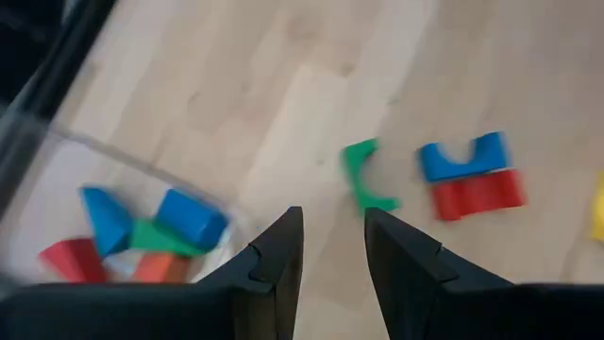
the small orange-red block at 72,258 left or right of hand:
left
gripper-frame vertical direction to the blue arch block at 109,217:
down
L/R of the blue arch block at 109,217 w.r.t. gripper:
left
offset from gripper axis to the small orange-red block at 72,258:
20 centimetres left, 10 centimetres down
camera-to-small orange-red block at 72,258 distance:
25 centimetres
